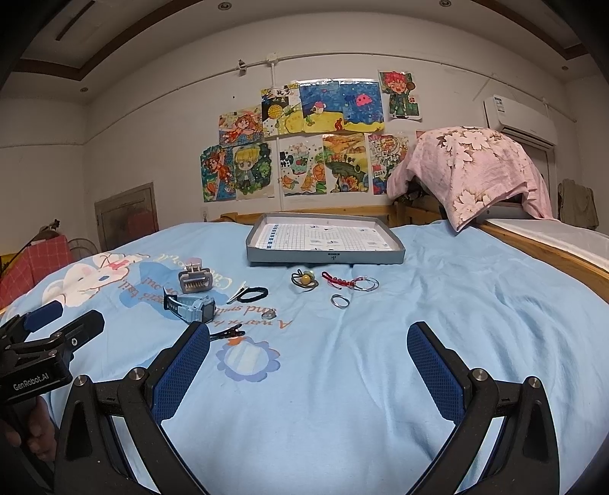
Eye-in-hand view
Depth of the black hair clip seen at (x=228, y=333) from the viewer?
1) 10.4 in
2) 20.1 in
1)
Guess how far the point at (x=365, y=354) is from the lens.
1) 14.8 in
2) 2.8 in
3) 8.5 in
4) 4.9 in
3)
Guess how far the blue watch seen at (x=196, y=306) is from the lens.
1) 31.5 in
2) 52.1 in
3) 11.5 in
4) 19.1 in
3)
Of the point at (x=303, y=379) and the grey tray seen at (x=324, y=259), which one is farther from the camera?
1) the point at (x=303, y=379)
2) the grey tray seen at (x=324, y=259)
2)
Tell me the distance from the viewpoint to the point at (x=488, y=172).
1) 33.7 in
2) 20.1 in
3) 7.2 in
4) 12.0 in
2)
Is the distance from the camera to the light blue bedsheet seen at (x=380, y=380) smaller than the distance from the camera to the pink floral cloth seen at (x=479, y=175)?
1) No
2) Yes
2)
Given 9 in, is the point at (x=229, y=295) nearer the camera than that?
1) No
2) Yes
1)
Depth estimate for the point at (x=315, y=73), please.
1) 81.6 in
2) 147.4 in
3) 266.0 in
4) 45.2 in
4)
